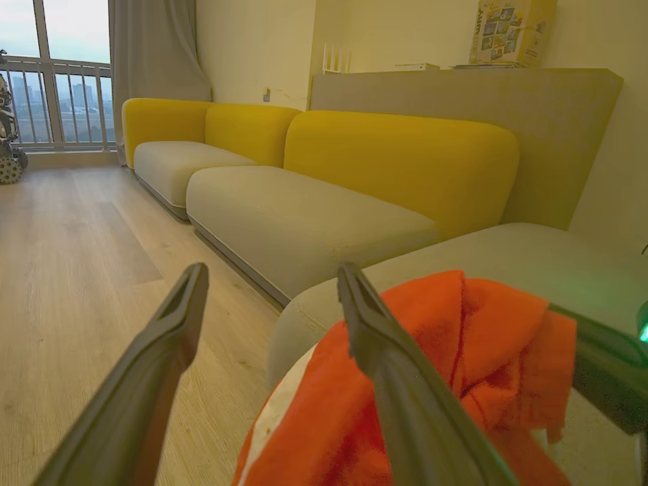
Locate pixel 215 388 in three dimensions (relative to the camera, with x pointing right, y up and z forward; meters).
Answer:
(-0.276, -0.370, 0.817)

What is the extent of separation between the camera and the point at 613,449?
1.292 feet

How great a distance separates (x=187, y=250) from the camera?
1.520 meters

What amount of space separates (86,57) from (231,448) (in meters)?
3.696

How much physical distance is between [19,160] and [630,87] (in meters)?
3.776

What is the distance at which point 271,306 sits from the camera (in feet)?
3.887

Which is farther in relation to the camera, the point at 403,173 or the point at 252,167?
the point at 252,167

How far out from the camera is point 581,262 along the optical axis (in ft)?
2.946

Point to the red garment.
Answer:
(459,350)

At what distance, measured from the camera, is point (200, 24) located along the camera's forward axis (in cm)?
311.0

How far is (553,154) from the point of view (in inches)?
48.52

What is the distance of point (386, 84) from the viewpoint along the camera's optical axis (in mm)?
1685

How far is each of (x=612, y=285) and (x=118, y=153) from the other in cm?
366.6

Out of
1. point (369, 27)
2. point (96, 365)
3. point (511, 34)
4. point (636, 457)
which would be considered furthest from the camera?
point (369, 27)

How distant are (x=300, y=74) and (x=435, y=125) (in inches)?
50.21

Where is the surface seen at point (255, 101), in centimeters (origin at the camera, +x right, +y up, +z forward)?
(-56.7, 116.9, 262.9)

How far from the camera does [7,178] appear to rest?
215.3 centimetres

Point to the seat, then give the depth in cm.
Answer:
[499,256], 88.0 cm

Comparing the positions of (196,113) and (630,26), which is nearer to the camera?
(630,26)
